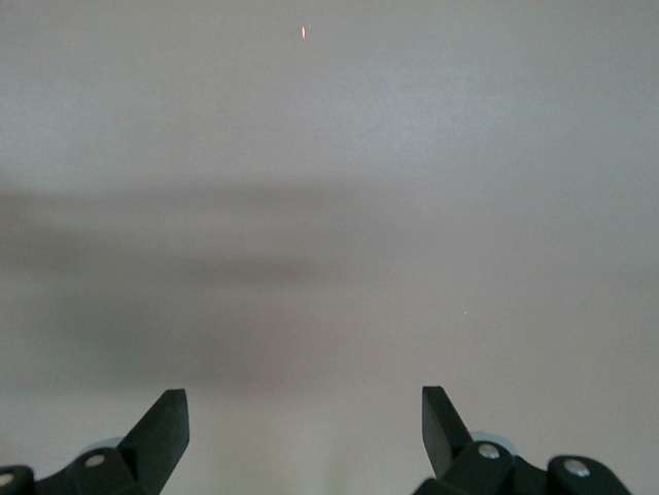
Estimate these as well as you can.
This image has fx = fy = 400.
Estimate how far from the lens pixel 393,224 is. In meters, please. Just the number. 0.522
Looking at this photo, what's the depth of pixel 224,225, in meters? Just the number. 0.529
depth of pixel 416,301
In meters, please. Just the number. 0.546
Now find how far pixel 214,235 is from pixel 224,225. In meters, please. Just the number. 0.020
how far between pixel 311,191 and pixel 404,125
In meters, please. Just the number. 0.142
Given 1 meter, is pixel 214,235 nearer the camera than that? yes
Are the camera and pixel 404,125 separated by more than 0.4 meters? yes
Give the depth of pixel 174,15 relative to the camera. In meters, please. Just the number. 0.472
